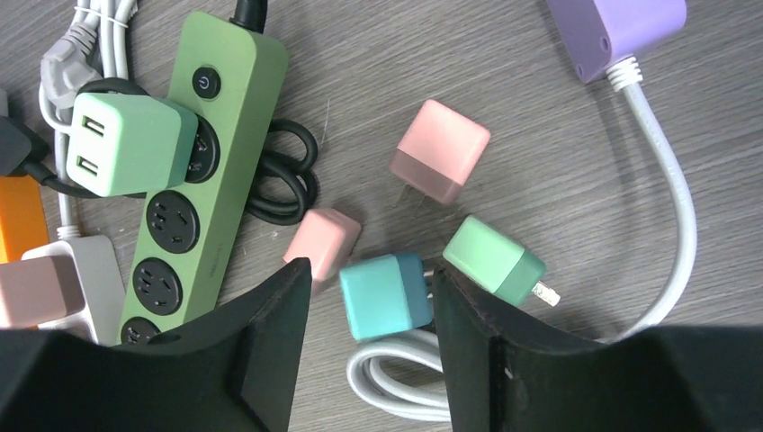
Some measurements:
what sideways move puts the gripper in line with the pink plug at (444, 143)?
3.8 cm to the right.
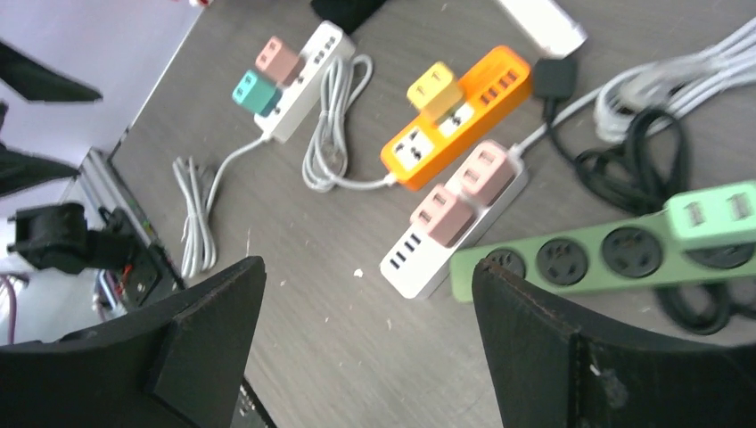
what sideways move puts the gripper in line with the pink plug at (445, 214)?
6.0 cm to the right.
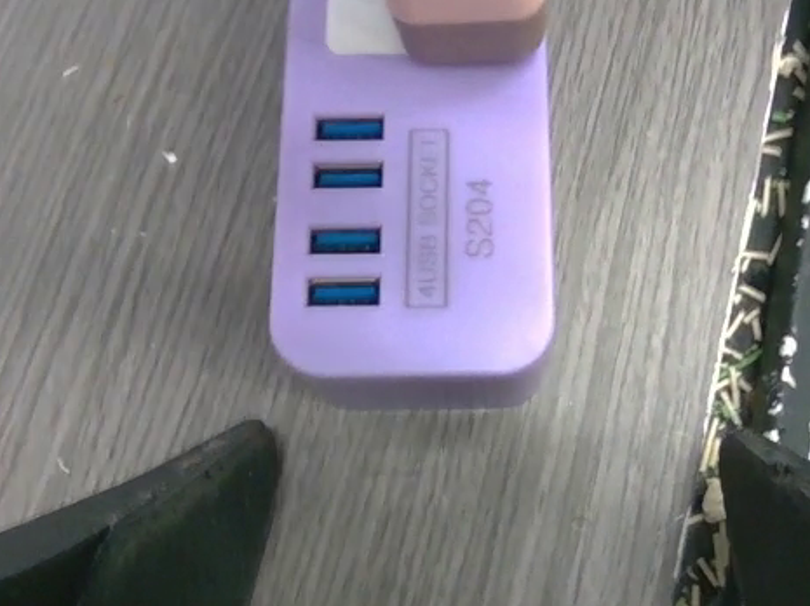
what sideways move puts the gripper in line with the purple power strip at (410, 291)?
1.4 cm to the left.
